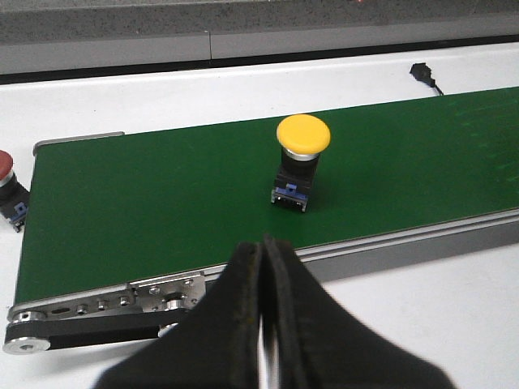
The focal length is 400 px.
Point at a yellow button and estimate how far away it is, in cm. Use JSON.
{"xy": [303, 134], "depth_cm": 27.1}
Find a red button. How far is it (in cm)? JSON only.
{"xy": [6, 160], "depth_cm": 33.9}
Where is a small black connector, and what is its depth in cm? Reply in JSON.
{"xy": [420, 70], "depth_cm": 55.2}
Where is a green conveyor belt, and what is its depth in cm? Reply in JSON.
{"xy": [130, 207], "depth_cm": 32.2}
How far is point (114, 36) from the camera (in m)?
0.49
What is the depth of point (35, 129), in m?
0.46
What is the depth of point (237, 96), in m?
0.52
